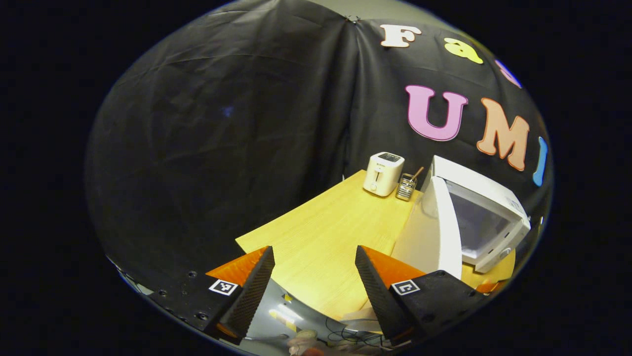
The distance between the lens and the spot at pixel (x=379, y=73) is 634 mm.
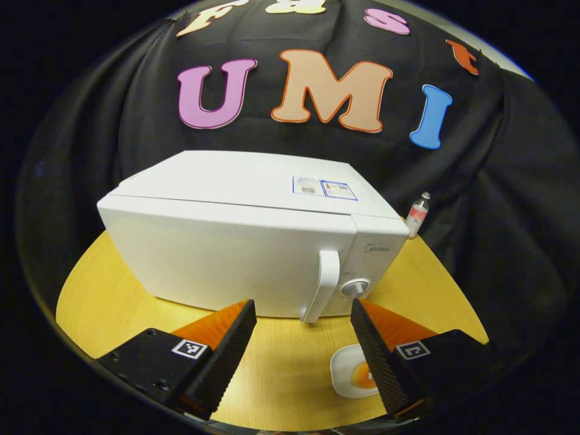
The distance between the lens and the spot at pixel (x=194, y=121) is 538 mm.
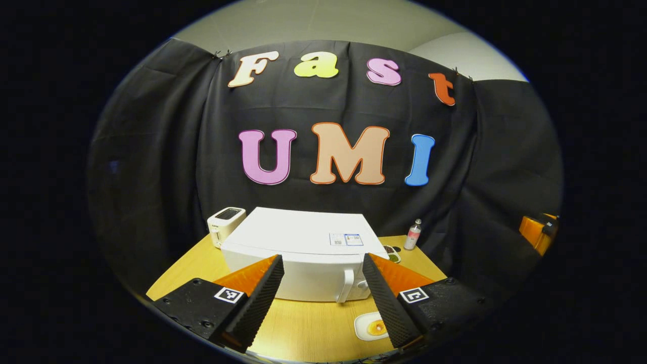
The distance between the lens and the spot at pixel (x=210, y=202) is 765 mm.
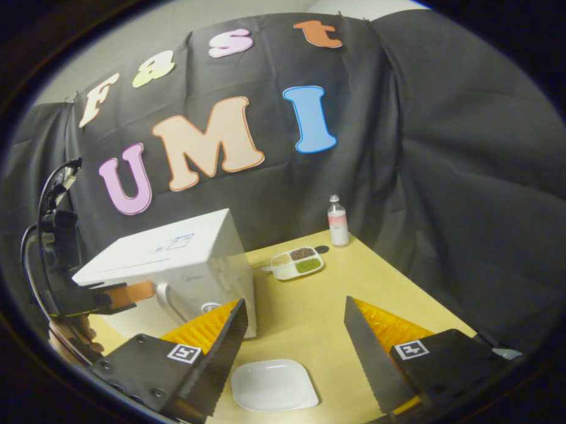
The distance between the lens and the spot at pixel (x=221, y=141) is 630 mm.
